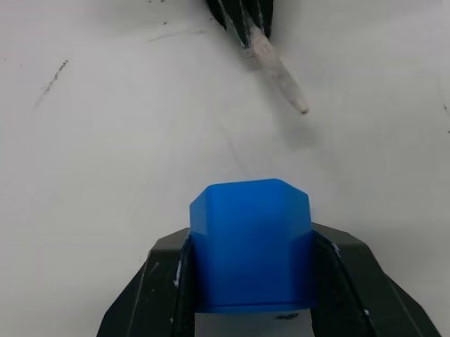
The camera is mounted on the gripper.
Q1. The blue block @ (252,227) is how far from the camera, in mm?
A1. That's 79 mm.

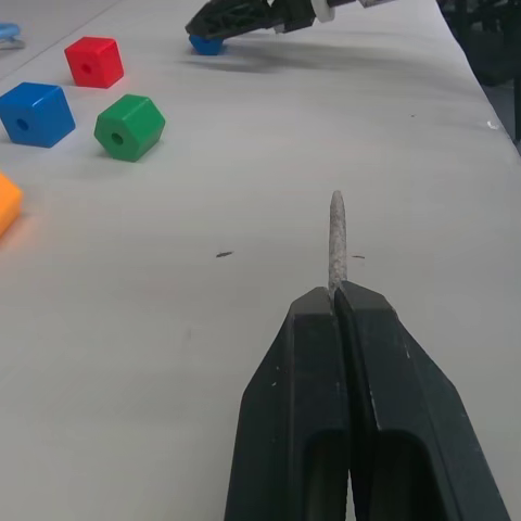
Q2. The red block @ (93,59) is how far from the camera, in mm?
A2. That's 322 mm.

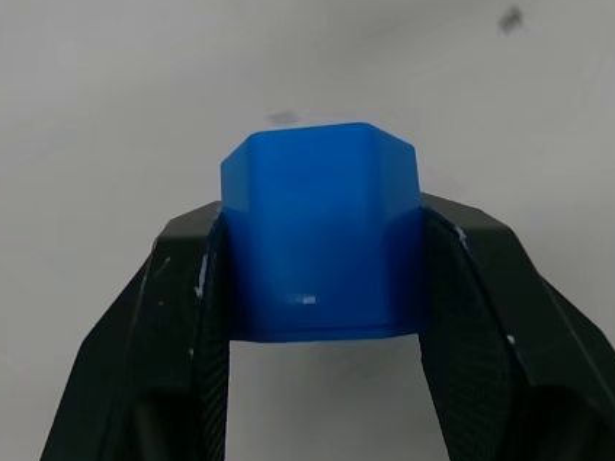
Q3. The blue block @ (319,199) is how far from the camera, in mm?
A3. That's 78 mm.

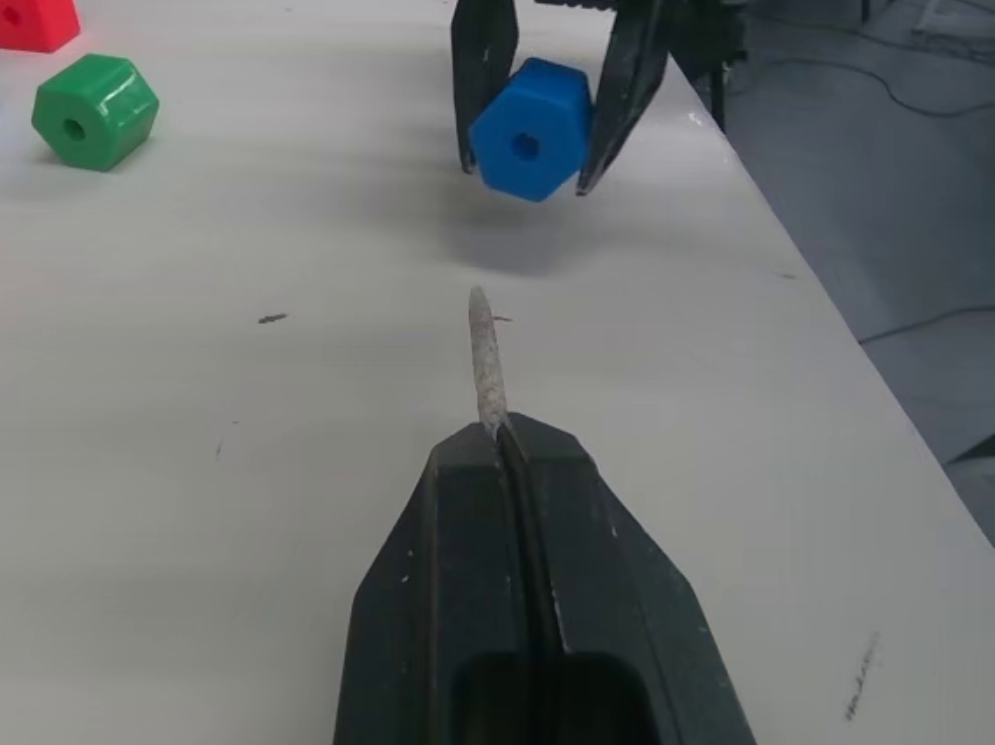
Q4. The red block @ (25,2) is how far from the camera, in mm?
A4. That's 299 mm.

